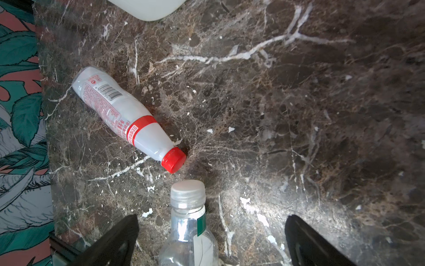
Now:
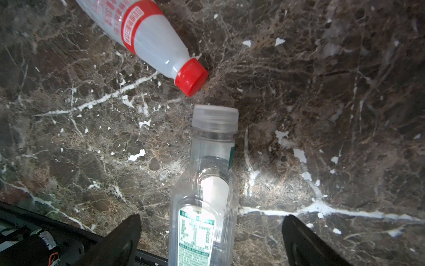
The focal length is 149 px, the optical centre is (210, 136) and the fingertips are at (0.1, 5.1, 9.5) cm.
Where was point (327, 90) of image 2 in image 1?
[272, 165]
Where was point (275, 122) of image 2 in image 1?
[239, 190]
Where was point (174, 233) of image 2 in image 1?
out of view
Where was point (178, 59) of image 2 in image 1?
[162, 150]
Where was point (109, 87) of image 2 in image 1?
[128, 161]
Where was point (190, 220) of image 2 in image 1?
out of view
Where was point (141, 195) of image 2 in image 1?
[152, 246]
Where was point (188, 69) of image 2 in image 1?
[169, 156]
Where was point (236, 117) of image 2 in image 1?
[200, 193]
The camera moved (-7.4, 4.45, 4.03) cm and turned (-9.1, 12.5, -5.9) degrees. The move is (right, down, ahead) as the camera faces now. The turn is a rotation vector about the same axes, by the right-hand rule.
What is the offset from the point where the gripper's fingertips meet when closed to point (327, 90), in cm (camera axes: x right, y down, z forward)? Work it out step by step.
Same point in image 1: (272, 165)
Lens distortion: small
With the camera's turn undone = (272, 165) rotated by (9.1, -12.5, 5.9) degrees = (234, 144)
Shift in x = 234 - 327 = -93 px
Pixels from centre = 234 - 210 = 24 px
Depth = (focal length * move right - pixels from centre * move ahead) / shift = (149 * (-7.4) - 24 * 4.03) / (-93) = (-1102.6 - 96.72) / (-93) = -1199.32 / (-93) = 12.9 cm
Right of the camera ~ 10.1 cm
Down from the camera ~ -3.7 cm
Offset = (right, down, depth) - fingertips = (10.1, -3.7, 12.9) - (0.1, 5.1, 9.5) = (10.0, -8.8, 3.4) cm
Would the fingertips close on that exact spot? no
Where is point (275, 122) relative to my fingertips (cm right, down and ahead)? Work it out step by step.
Same point in image 1: (239, 190)
Lens distortion: small
With the camera's turn undone = (239, 190) rotated by (9.1, -12.5, 5.9) degrees = (201, 165)
Shift in x = 201 - 275 = -74 px
Pixels from centre = 201 - 210 = -9 px
Depth = (focal length * move right - pixels from centre * move ahead) / shift = (149 * (-7.4) - (-9) * 4.03) / (-74) = (-1102.6 - (-36.27)) / (-74) = -1066.33 / (-74) = 14.4 cm
Right of the camera = (x - centre x) * depth / focal length = (275 - 210) * 14.4 / 149 = 6.3 cm
Down from the camera = (y - centre y) * depth / focal length = (122 - 136) * 14.4 / 149 = -1.4 cm
Offset = (right, down, depth) - fingertips = (6.3, -1.4, 14.4) - (0.1, 5.1, 9.5) = (6.2, -6.5, 4.9) cm
Would the fingertips close on that exact spot? no
